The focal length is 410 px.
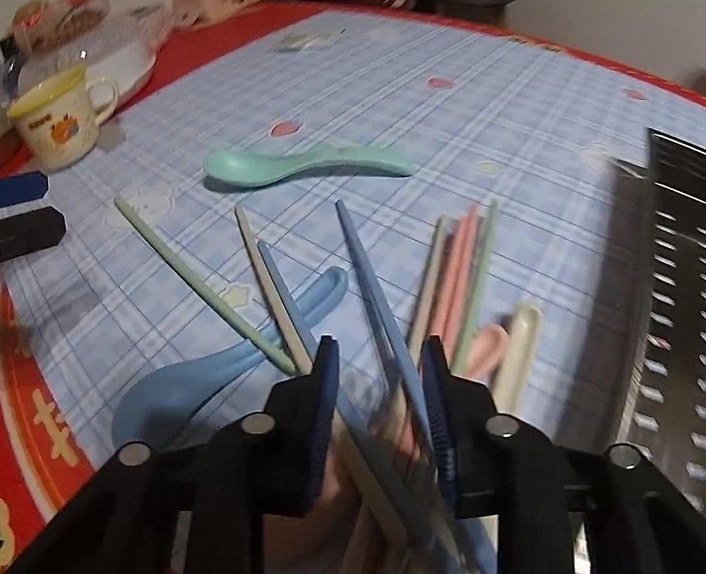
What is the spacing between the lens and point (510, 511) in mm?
58

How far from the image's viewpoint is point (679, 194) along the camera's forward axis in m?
0.24

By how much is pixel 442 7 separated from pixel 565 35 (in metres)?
0.40

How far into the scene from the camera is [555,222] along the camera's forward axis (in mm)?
235

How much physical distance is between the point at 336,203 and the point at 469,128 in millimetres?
137

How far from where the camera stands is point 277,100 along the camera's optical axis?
0.37 meters

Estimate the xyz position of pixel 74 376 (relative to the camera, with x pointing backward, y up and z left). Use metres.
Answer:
(-0.200, -0.057, 0.163)

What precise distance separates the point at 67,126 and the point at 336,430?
385 mm

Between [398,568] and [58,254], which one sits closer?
[398,568]

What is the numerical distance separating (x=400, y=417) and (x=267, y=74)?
0.41m

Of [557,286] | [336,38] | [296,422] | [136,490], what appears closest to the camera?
[136,490]

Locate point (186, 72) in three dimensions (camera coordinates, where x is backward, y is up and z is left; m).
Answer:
(-0.465, 0.277, 0.227)

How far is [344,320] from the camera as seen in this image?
0.21m

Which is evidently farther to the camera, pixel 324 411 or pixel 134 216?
pixel 134 216

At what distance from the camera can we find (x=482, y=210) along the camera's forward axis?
0.25 meters

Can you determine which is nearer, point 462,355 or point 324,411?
point 324,411

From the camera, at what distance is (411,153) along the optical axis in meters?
0.29

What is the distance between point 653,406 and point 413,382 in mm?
120

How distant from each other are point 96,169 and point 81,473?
296 mm

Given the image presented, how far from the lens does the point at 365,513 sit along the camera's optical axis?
0.444ft

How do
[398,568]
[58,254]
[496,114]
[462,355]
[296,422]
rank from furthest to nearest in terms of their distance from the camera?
[496,114]
[58,254]
[462,355]
[398,568]
[296,422]

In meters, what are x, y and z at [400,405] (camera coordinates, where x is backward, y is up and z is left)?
(-0.164, -0.049, -0.019)

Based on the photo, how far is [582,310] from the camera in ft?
0.64
